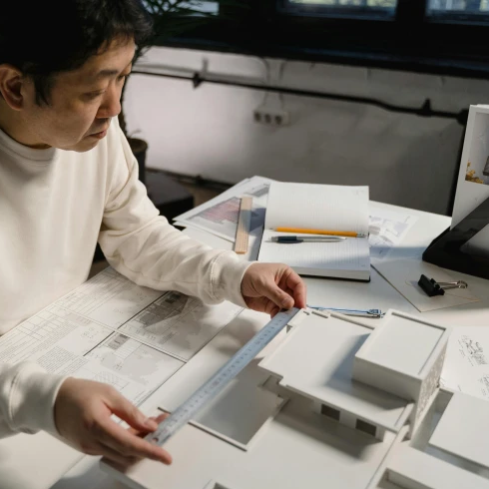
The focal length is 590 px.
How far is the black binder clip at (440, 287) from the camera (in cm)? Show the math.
Edge pixels: (418, 280), (466, 288)
Physical span parallel to the image plane ≈ 9.5 cm
Apparent span = √((466 - 418)² + (288 - 280)²) = 49 px
Distance from the camera = focal length × physical span / apparent span = 590 × 9.5 / 49 = 114.4 cm
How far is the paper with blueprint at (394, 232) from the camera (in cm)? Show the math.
Edge pixels: (372, 204), (372, 262)
Physical span parallel to the image plane ≈ 13.4 cm
Apparent span = 262 - 204 = 58 px
Distance from the camera = focal length × physical span / apparent span = 590 × 13.4 / 58 = 136.3 cm
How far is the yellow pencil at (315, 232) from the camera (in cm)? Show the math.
Edge pixels: (275, 229), (365, 235)
Physical span parallel to the image plane ≈ 20.2 cm
Apparent span = √((365 - 275)² + (235 - 229)²) = 90 px
Distance from the camera = focal length × physical span / apparent span = 590 × 20.2 / 90 = 132.4 cm
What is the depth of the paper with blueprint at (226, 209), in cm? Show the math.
Edge pixels: (185, 227), (271, 179)
Physical span parallel to the image plane ≈ 24.5 cm
Apparent span = √((271 - 185)² + (227 - 179)²) = 98 px
Distance from the camera = focal length × physical span / apparent span = 590 × 24.5 / 98 = 147.5 cm
